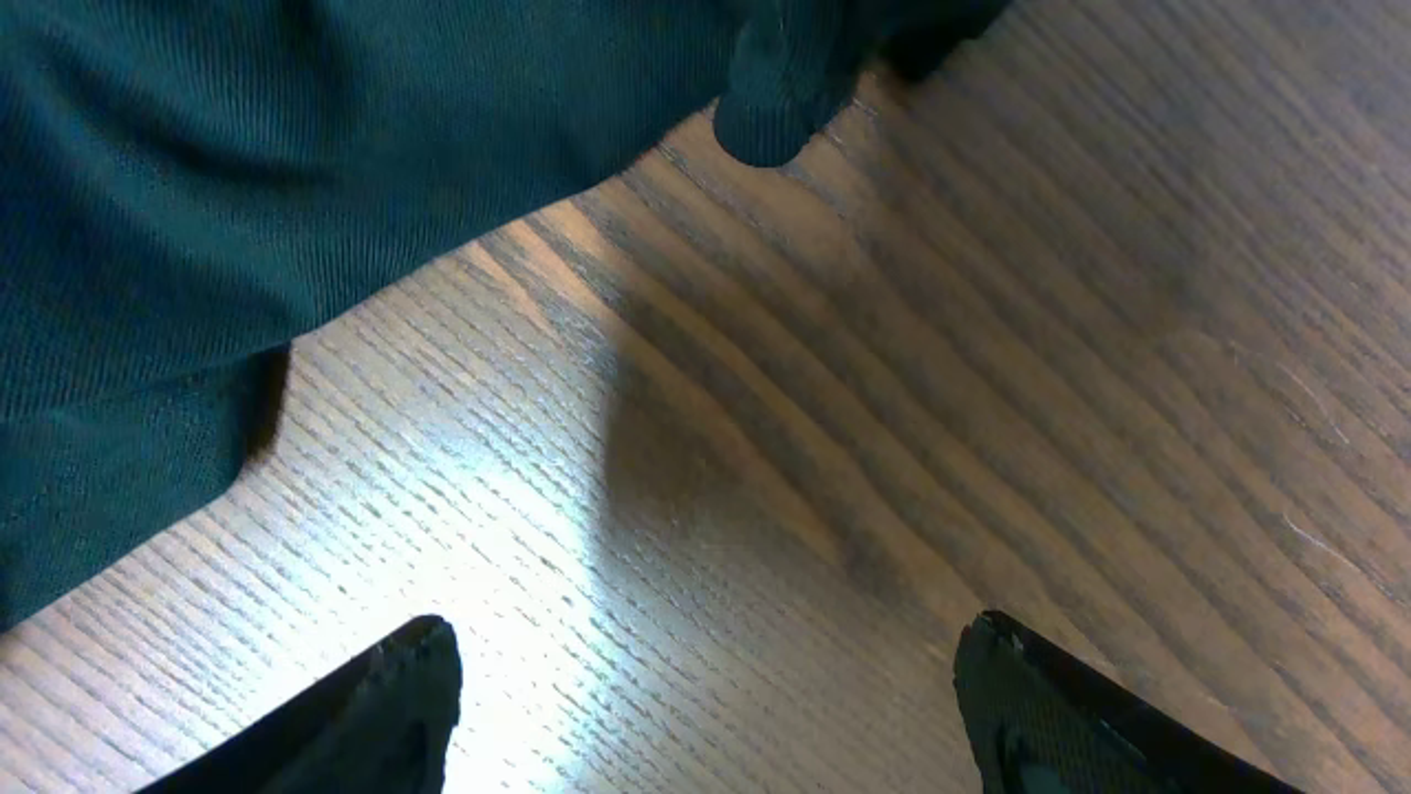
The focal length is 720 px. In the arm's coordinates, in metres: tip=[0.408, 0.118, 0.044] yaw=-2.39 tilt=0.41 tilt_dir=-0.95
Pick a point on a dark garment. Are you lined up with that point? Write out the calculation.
Dark garment: pixel (267, 146)
Going straight down, the gripper lands at: (690, 548)
Error right in the image ~ -0.073 m
Error up in the image ~ 0.074 m
Image right, in the arm's axes = (cos(yaw), sin(yaw)) = (cos(-2.39), sin(-2.39)) = (-0.731, -0.683)
Image up, in the arm's axes = (-sin(yaw), cos(yaw)) = (0.683, -0.731)
Move = error right * image right + error up * image up = -0.073 * (-0.731, -0.683) + 0.074 * (0.683, -0.731) = (0.104, -0.004) m
Goal = tip + move = (0.408, 0.118) + (0.104, -0.004) = (0.512, 0.114) m
Length of the move = sqrt(0.104**2 + (-0.004)**2) = 0.104 m
Lined up (within 0.02 m)? 0.104 >= 0.02, so no
